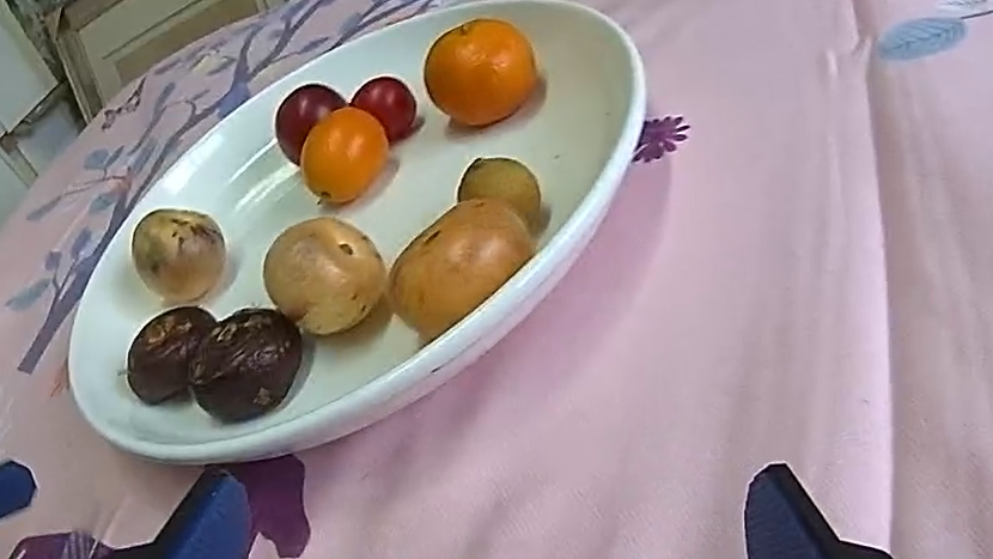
Prompt: Would you say the orange @ [479, 71] is narrower than 0.077 metres? Reply YES or NO.
Response: YES

Prompt: Left or right: which way does the red fruit @ [305, 103] travel to reach the white plate @ [578, 131] in this shot?
Response: right

Prompt: right or left: where does the red fruit @ [305, 103] have to go to get to the orange @ [479, 71]?
Response: right

